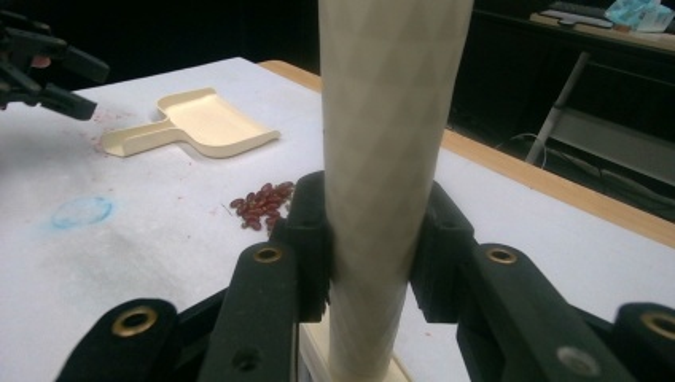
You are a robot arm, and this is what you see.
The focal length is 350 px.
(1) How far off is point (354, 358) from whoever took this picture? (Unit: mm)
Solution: 113 millimetres
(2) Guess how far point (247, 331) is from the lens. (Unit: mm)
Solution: 53 millimetres
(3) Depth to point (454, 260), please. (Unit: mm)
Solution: 78 millimetres
